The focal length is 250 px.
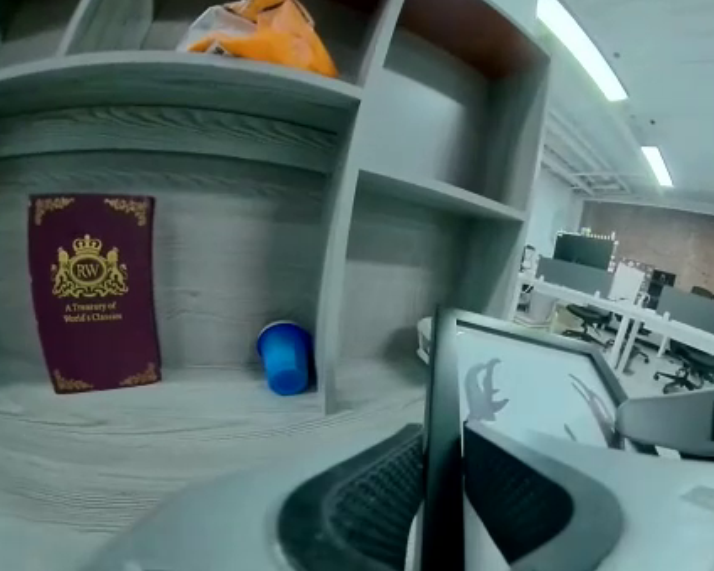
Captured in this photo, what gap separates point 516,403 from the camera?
10.9 cm

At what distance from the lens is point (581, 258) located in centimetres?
171.8

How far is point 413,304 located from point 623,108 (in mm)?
3319

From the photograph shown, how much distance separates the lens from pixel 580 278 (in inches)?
66.23

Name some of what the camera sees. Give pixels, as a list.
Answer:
- maroon hardcover book (93, 293)

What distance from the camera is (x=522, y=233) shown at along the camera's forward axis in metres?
0.307

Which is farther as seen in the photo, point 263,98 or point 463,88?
point 463,88

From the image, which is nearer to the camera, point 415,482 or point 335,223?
point 415,482

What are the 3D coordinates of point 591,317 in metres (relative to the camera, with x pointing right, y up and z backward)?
(2.778, -0.364, -2.183)

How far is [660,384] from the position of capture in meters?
1.271

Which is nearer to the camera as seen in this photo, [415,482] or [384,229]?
[415,482]

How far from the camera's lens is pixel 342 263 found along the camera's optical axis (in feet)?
0.824

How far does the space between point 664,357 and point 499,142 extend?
14.124 ft

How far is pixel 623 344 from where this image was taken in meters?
1.552

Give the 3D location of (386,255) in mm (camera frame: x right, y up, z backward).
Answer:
(45, 48, -398)

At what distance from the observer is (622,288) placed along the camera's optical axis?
1.337m

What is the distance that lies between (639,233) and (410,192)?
5.280m

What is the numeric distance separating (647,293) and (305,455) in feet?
8.595
